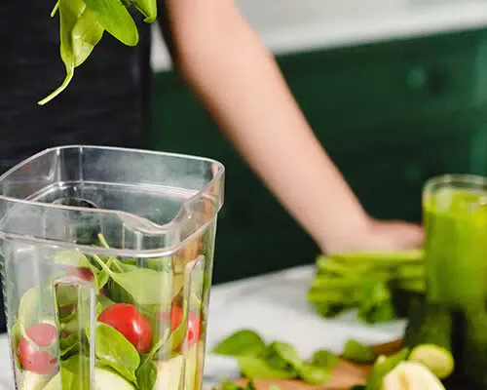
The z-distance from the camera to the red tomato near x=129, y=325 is 93 centimeters.
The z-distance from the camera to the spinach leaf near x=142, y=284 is 93 centimeters.
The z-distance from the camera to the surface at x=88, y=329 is 94 centimeters.
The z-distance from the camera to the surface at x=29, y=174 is 102 centimeters.
